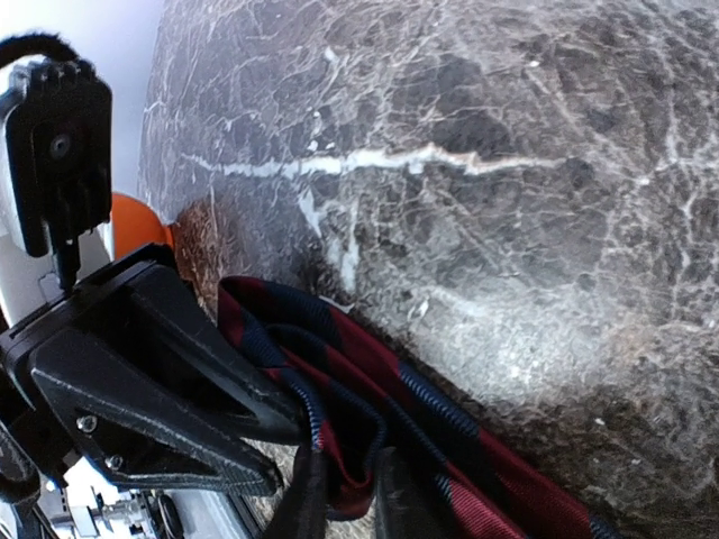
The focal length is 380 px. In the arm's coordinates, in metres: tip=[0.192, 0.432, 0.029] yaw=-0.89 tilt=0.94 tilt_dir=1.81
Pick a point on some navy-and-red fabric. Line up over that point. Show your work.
Navy-and-red fabric: at (367, 403)
Going straight down, the gripper lands at: (382, 450)
Error right in the picture ≈ -0.008 m
Error up in the picture ≈ 0.013 m
Picture right, in the arm's axes = (cos(yaw), sin(yaw)) = (cos(-0.89), sin(-0.89)) = (0.629, -0.777)
Picture up, in the arm's axes = (-sin(yaw), cos(yaw)) = (0.777, 0.629)
Move = error right × picture right + error up × picture up = -0.008 × (0.629, -0.777) + 0.013 × (0.777, 0.629) = (0.005, 0.014) m
New position = tip + move = (0.192, 0.432) + (0.005, 0.014) = (0.197, 0.446) m
Length of the move = √(0.005² + 0.014²) = 0.015 m
Lined up before moving (within 0.02 m)? 0.015 < 0.02, so yes
